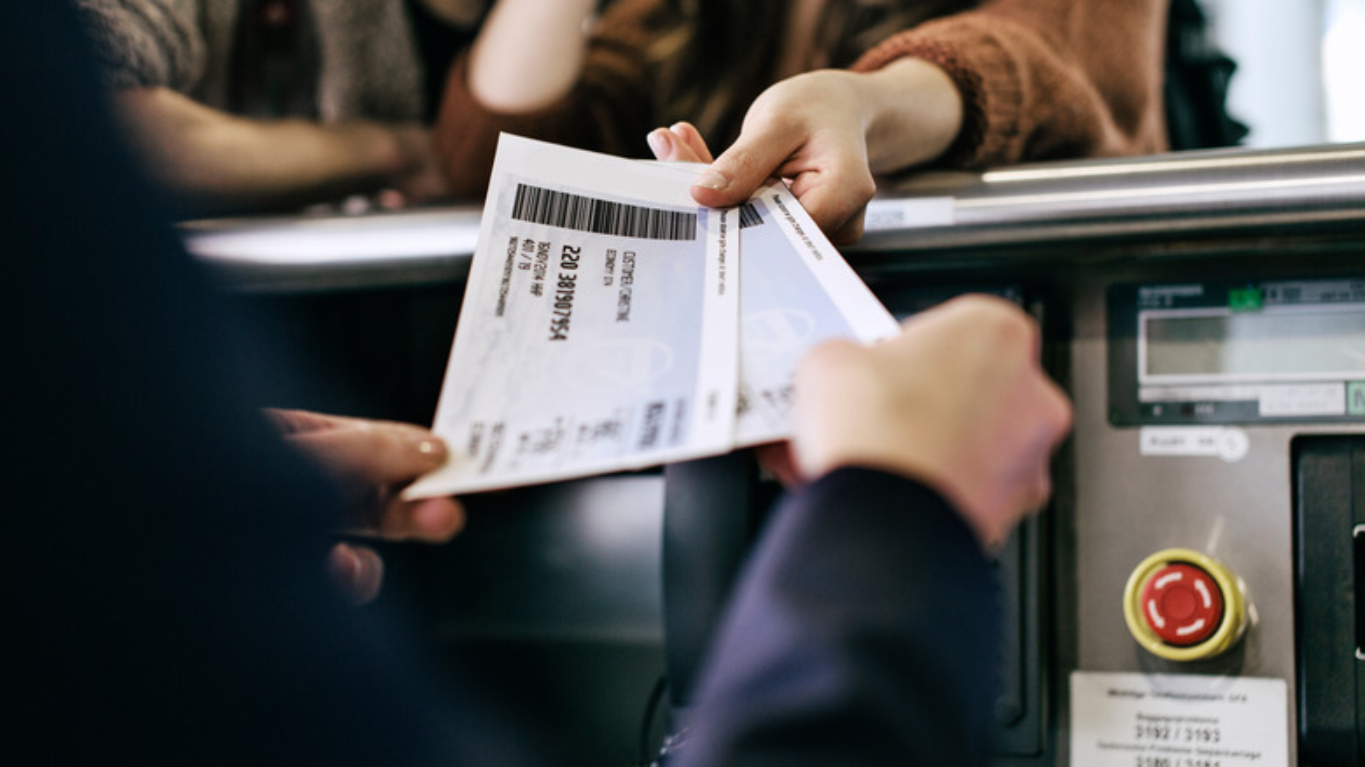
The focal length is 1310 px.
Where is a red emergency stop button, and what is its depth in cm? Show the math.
Location: (1185, 605)
Edge pixels: (1124, 591), (1250, 620)
Span in pixels = √((1250 − 1124)² + (620 − 591)²) = 129 px
True span ≈ 6.0 cm
Depth = focal length × true span / span in pixels = 1310 × 6.0 / 129 = 60.9 cm
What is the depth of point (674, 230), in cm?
54.8
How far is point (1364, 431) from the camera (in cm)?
60.1
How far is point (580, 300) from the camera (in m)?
0.512
